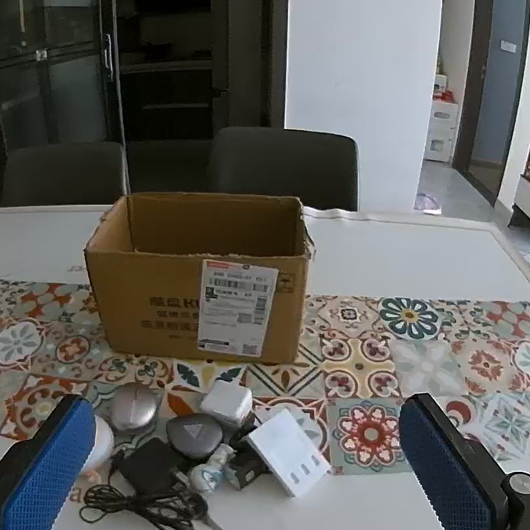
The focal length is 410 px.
**Question:** If I tell someone standing where the camera is to look right of the white charger cube seen at <226, 401> to find the silver mouse seen at <133, 408>, is that correct advice?
**Answer:** No

**Question:** Tap the silver mouse seen at <133, 408> on its side nearest the white charger cube seen at <226, 401>. Does it scoot left or right as the camera sees it?
**Answer:** Left

